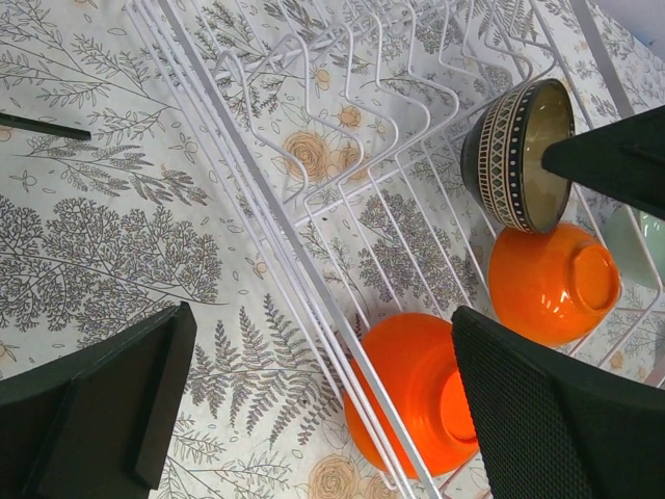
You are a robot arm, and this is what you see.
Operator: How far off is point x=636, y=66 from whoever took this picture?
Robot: about 57.8 centimeters
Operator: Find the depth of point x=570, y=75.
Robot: about 50.9 centimeters
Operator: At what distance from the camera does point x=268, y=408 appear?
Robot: about 29.8 centimeters
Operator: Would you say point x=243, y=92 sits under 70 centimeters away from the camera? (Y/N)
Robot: Y
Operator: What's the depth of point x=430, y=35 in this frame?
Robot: about 42.0 centimeters
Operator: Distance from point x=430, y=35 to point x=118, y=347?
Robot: about 41.4 centimeters
